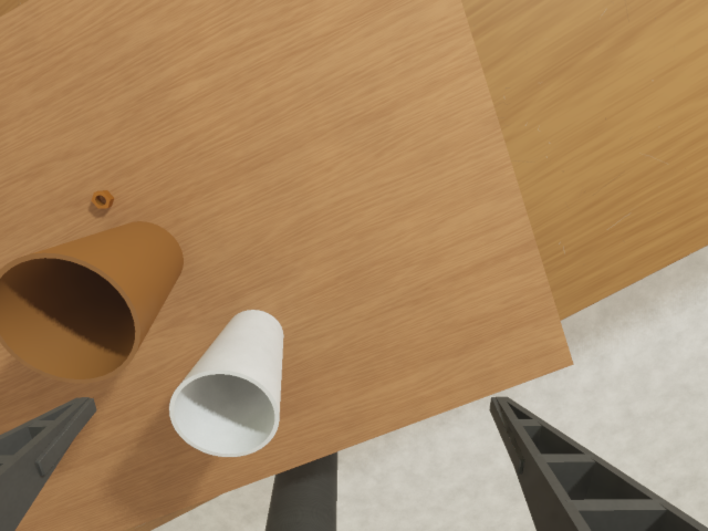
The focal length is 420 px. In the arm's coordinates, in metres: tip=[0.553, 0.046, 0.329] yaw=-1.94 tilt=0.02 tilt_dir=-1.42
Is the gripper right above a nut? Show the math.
Nut: pixel (100, 202)
Spot straight below the gripper: (327, 198)
Offset right in the picture ≈ -0.179 m
Offset up in the picture ≈ -0.003 m
Picture right, in the arm's axes = (cos(yaw), sin(yaw)) = (cos(-1.94), sin(-1.94)) = (-0.361, -0.933)
Picture up, in the arm's axes = (-sin(yaw), cos(yaw)) = (0.933, -0.361)
Move = offset right × picture right + offset up × picture up = -0.179 × (-0.361, -0.933) + (-0.003) × (0.933, -0.361) = (0.062, 0.168) m
New position = tip + move = (0.553, 0.046) + (0.062, 0.168) = (0.615, 0.214) m
Length of the move = √(0.062² + 0.168²) = 0.179 m
Lined up (within 0.02 m)? 0.179 ≥ 0.02, so no
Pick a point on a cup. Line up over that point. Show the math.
Cup: pixel (231, 401)
Spot straight below the gripper: (327, 198)
Offset right in the picture ≈ -0.078 m
Offset up in the picture ≈ -0.153 m
Picture right, in the arm's axes = (cos(yaw), sin(yaw)) = (cos(-1.94), sin(-1.94)) = (-0.361, -0.933)
Picture up, in the arm's axes = (-sin(yaw), cos(yaw)) = (0.933, -0.361)
Move = offset right × picture right + offset up × picture up = -0.078 × (-0.361, -0.933) + (-0.153) × (0.933, -0.361) = (-0.115, 0.128) m
New position = tip + move = (0.553, 0.046) + (-0.115, 0.128) = (0.438, 0.174) m
Length of the move = √((-0.115)² + 0.128²) = 0.172 m
Lined up before moving (within 0.02 m)? 0.172 ≥ 0.02, so no
